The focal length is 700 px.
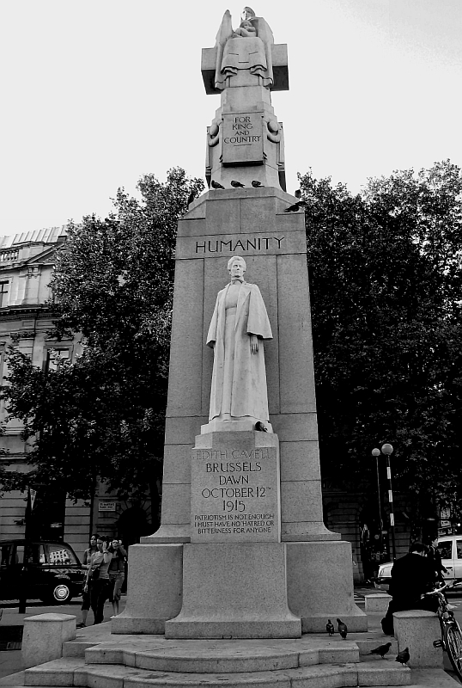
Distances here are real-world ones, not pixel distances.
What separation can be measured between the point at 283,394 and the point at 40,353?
29.5m

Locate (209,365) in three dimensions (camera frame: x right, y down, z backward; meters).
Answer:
(-0.34, 0.35, -11.24)

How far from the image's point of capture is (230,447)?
31.9 feet

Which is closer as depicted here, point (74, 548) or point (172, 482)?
point (172, 482)

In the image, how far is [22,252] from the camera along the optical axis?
133 feet

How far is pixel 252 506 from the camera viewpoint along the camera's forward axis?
948 centimetres

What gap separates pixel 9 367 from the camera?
98.3ft

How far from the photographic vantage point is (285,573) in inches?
355

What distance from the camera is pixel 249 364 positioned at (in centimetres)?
1038

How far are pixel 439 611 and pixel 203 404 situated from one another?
15.1 ft

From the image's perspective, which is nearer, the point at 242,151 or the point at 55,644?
the point at 55,644

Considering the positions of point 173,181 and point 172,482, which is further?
point 173,181

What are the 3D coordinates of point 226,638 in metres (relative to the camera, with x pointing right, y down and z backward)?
(-0.06, 3.67, -8.68)

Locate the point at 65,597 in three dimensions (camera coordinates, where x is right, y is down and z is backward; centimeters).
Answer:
(-520, 795, -2184)

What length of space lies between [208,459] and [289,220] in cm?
455

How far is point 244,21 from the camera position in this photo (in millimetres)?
14031

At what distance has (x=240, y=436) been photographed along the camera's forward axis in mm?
9828

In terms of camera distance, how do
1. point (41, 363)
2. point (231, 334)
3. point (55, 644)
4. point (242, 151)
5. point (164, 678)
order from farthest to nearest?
point (41, 363)
point (242, 151)
point (231, 334)
point (55, 644)
point (164, 678)

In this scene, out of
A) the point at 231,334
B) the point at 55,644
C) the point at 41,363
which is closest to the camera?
the point at 55,644

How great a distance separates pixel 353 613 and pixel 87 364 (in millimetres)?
19493

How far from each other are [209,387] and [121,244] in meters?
19.1

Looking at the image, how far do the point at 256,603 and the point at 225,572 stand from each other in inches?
21.6

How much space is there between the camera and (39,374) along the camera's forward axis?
93.5ft
